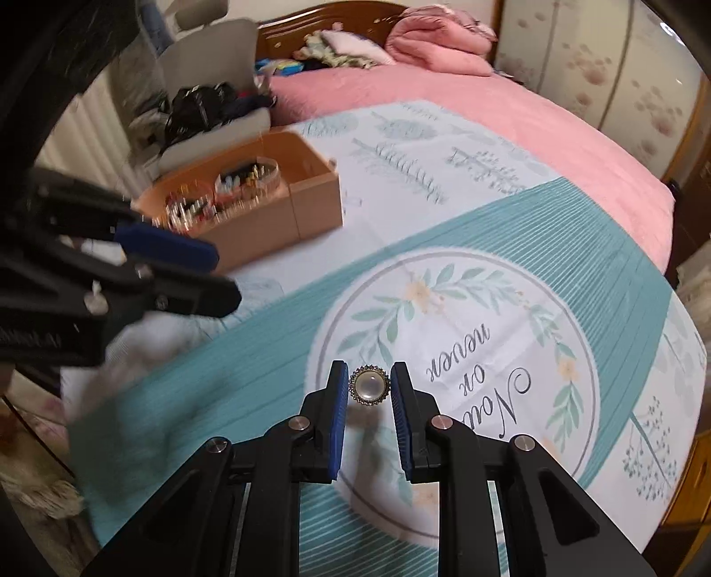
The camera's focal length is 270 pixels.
Not the pixel distance, the real one: how far is the spot at pixel [481, 96] from the spot at pixel [181, 415], in mm? No need to be exact.

1420 millimeters

The spot at pixel [471, 295] — depth, in mm? No need to be exact.

181 millimeters

Who is nearer to the camera, the spot at pixel [405, 528] or the spot at pixel [190, 227]?

The spot at pixel [405, 528]

Depth reading at the spot at pixel [181, 415], in mm? No need to be exact.

135 millimeters

the depth at the spot at pixel [426, 376], in mm? No need to be exact.

153 millimeters

